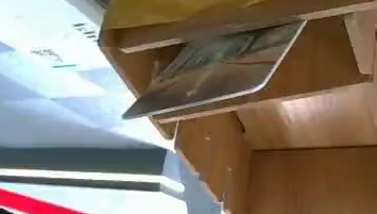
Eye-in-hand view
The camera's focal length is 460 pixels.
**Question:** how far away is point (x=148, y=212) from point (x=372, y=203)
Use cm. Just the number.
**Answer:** 312.8

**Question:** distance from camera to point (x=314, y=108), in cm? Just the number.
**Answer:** 22.9

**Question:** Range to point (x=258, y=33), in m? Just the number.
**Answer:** 0.156

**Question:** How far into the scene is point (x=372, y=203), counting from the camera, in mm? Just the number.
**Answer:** 219

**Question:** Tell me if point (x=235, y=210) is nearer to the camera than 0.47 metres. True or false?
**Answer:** true

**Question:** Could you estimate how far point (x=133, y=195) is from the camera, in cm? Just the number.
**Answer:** 335.3

